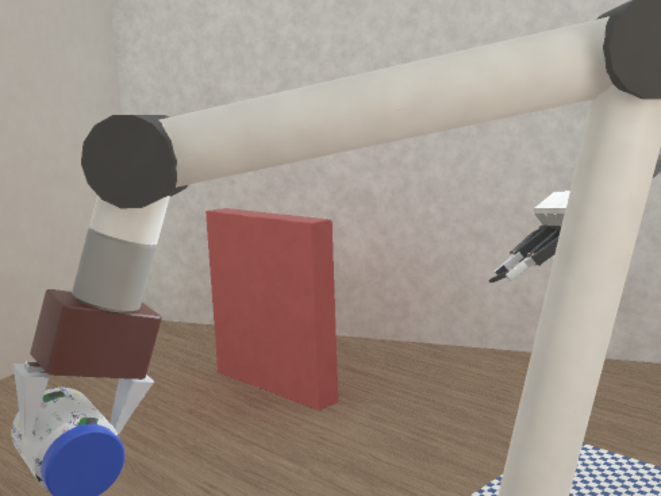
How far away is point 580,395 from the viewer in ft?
1.950

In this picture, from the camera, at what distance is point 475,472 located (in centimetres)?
246.9

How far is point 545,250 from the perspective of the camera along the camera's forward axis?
850 mm

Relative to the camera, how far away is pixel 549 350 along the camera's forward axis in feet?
1.960

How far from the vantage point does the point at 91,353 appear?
63.1cm

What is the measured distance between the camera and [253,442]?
276.9cm

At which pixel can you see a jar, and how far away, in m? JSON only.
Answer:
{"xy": [70, 448], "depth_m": 0.618}

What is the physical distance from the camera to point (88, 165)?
1.990 feet

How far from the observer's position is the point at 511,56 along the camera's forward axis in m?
0.561
